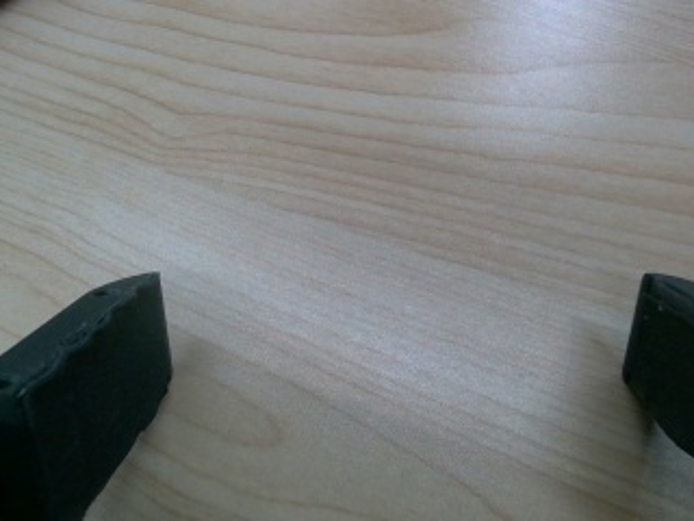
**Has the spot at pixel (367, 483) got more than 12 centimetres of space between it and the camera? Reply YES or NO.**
NO

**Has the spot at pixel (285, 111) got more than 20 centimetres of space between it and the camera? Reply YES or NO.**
NO

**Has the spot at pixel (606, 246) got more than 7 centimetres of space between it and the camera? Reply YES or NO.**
YES

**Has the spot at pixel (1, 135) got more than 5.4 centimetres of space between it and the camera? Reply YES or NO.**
YES

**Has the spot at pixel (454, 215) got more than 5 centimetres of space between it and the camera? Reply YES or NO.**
YES

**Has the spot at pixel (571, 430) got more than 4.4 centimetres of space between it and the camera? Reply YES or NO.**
YES

